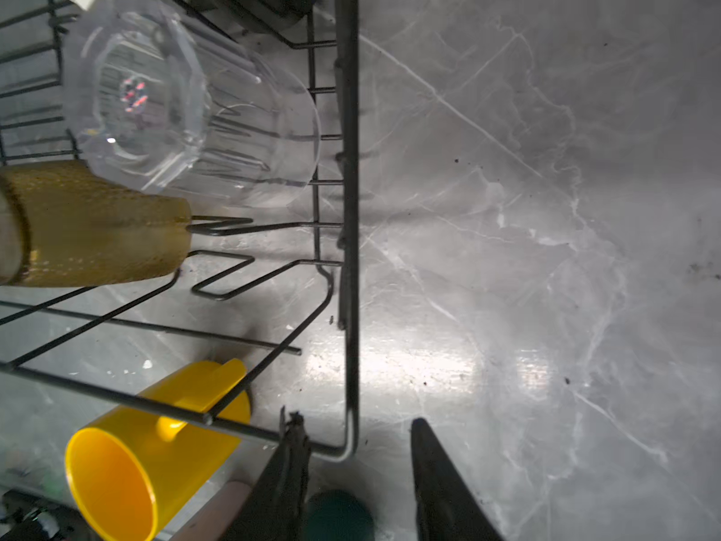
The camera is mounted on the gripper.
(1) Give me the depth of pixel (374, 191). Measure in inches.
Solution: 8.1
(2) Estimate how far from the lens pixel (10, 17) is. Measure in inches.
Solution: 10.8
(3) How far is it from pixel (374, 191) over to pixel (368, 448) (inches)?
Solution: 7.4
